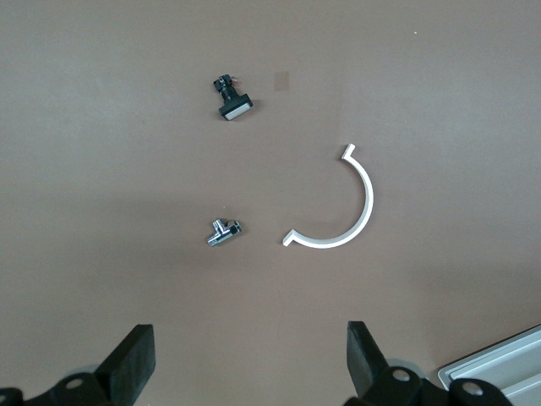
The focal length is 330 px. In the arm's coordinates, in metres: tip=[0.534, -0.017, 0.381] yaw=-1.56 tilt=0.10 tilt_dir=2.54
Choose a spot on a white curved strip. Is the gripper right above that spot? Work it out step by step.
White curved strip: pixel (293, 236)
Spot straight below the gripper: (280, 204)
Offset right in the picture ≈ 0.022 m
Offset up in the picture ≈ -0.049 m
Picture right, in the arm's axes = (cos(yaw), sin(yaw)) = (cos(-1.56), sin(-1.56)) = (0.011, -1.000)
Picture up, in the arm's axes = (-sin(yaw), cos(yaw)) = (1.000, 0.011)
Move = offset right * picture right + offset up * picture up = 0.022 * (0.011, -1.000) + (-0.049) * (1.000, 0.011) = (-0.049, -0.023) m
Target = tip + move = (0.534, -0.017) + (-0.049, -0.023) = (0.485, -0.040) m
Distance to move = sqrt((-0.049)^2 + (-0.023)^2) = 0.054 m
Lined up (within 0.02 m)? 0.054 >= 0.02, so no
